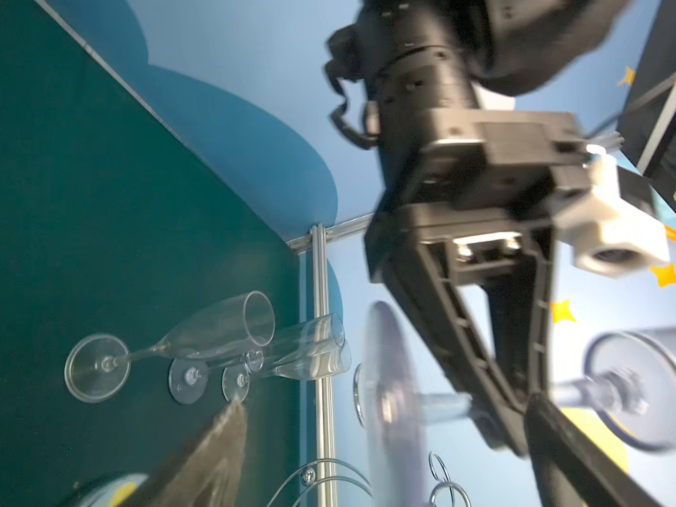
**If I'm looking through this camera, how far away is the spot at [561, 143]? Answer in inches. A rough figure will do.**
Approximately 4 in.

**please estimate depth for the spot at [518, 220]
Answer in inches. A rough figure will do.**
Its depth is about 5 in.

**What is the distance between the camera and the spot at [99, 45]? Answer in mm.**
Its depth is about 553 mm.

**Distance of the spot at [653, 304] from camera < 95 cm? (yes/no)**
yes

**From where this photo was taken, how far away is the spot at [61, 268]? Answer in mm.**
It's 397 mm away.

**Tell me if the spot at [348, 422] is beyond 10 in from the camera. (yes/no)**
yes

